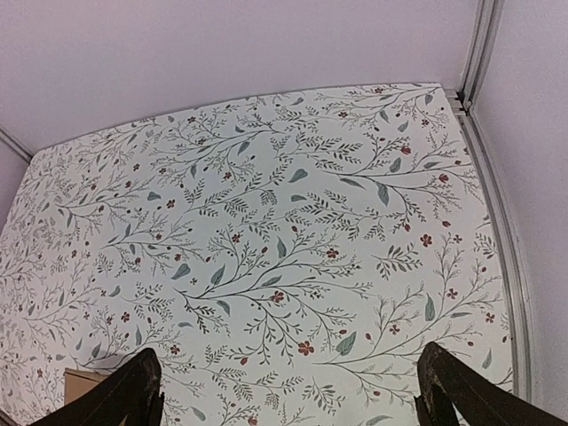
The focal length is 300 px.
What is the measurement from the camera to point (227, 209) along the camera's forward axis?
0.455m

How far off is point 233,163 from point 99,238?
0.287 metres

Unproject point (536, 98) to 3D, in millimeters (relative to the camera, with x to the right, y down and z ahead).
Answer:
(331, -148, 284)

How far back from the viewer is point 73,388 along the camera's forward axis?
30.1cm

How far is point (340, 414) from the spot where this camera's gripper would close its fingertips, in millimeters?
279

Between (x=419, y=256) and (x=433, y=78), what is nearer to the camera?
(x=419, y=256)

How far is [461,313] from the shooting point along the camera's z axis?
316mm

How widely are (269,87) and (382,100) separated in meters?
0.216

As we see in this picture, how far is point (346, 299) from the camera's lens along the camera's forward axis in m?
0.359

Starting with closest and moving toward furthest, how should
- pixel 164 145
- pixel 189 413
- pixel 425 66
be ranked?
pixel 189 413 → pixel 425 66 → pixel 164 145

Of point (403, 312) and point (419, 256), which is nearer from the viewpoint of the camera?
point (403, 312)

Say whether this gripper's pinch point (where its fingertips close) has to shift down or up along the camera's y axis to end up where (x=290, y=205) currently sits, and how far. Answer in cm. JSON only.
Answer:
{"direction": "up", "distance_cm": 6.1}

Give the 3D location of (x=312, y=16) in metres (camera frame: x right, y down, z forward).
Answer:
(0.044, -0.309, 0.411)

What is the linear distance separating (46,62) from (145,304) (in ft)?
1.804

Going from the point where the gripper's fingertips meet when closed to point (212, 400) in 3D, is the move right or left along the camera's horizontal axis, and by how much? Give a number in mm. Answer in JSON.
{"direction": "left", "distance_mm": 94}

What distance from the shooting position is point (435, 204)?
0.390m

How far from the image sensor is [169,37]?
17.53 inches

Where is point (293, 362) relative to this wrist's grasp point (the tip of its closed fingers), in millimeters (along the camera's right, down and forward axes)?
(9, 130, 242)

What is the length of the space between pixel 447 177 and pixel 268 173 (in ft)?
0.906

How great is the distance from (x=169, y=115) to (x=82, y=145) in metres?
0.270

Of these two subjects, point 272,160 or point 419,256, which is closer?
point 419,256

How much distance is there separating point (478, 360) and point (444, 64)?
48.6 centimetres

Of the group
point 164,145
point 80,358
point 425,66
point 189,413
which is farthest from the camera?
point 164,145

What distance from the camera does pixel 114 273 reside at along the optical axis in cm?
44.4

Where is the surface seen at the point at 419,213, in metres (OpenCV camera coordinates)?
(0.185, 0.003, 0.390)

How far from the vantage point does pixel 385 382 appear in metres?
0.301

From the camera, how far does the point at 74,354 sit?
388 mm
